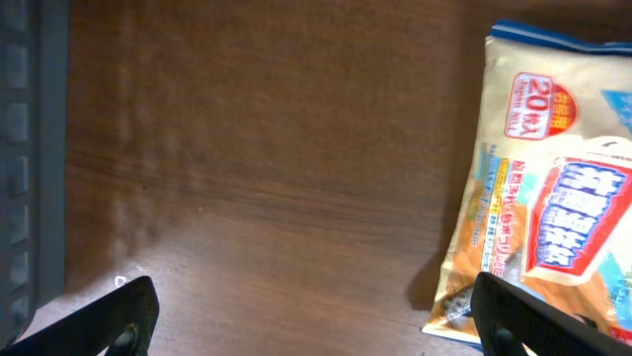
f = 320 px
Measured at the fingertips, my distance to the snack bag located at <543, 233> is 183 millimetres.
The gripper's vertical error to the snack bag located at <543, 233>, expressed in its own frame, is 49 millimetres down.
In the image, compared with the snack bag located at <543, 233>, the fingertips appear lower.
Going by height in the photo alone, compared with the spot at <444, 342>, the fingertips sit higher.
